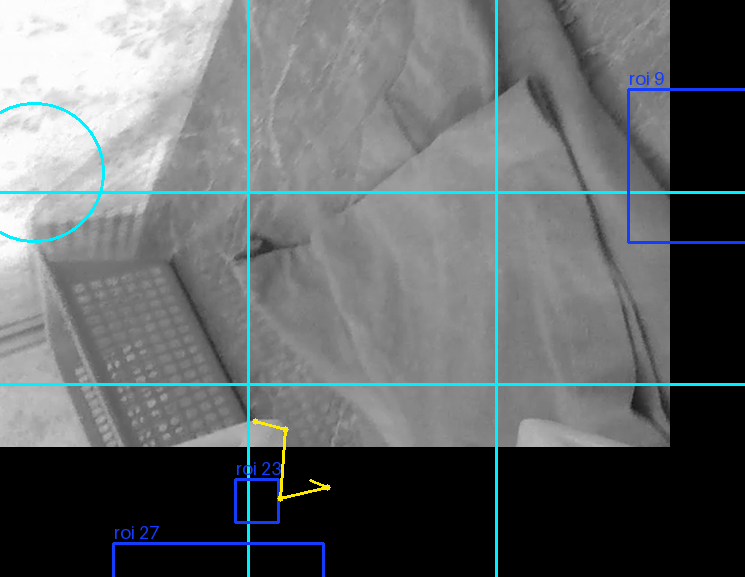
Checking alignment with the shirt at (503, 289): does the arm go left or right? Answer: right
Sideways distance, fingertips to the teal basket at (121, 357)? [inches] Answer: left: 9.0
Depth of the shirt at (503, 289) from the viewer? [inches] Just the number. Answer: 8.1
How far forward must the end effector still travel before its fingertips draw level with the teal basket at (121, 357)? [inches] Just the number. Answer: 11.1
